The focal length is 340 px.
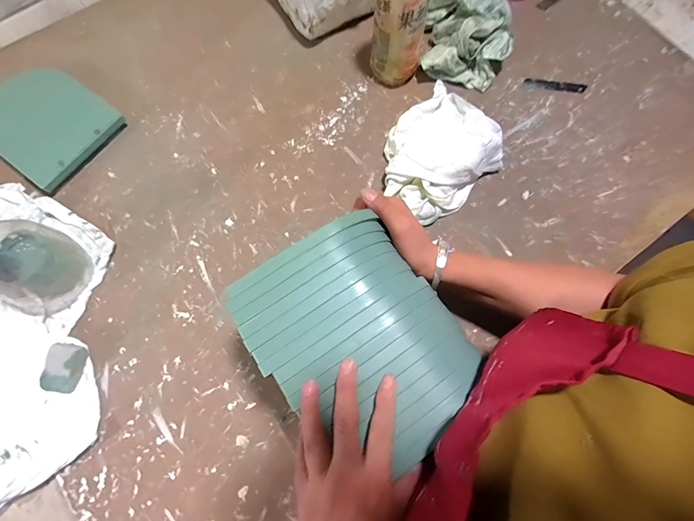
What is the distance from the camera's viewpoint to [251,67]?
0.550 meters

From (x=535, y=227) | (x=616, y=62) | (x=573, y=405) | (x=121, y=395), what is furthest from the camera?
(x=616, y=62)

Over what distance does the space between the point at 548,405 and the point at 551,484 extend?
1.74 inches

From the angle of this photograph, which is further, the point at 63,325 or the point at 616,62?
the point at 616,62

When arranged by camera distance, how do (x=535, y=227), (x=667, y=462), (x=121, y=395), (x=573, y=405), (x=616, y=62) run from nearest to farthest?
(x=667, y=462)
(x=573, y=405)
(x=121, y=395)
(x=535, y=227)
(x=616, y=62)

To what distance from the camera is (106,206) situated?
1.589ft

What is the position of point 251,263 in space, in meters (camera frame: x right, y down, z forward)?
(-0.129, 0.005, 0.464)

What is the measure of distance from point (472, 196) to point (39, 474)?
0.624 metres

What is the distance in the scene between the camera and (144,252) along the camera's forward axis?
0.466 m

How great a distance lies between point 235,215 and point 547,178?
448 mm

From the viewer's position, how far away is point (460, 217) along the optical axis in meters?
0.477

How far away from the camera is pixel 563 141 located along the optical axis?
0.507 meters

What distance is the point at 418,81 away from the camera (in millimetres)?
545

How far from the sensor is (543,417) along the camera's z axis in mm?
209

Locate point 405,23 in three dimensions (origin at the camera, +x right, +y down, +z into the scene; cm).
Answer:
(7.5, -30.3, 43.9)

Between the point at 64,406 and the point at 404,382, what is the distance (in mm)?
408

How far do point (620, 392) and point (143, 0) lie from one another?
0.812m

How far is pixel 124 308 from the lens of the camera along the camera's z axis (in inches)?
17.60

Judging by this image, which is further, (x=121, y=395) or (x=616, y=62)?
(x=616, y=62)

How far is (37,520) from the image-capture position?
392 mm

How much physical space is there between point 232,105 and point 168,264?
26.2 centimetres

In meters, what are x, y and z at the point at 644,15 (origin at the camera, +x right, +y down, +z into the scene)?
(0.474, -0.389, 0.546)

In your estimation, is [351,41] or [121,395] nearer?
[121,395]
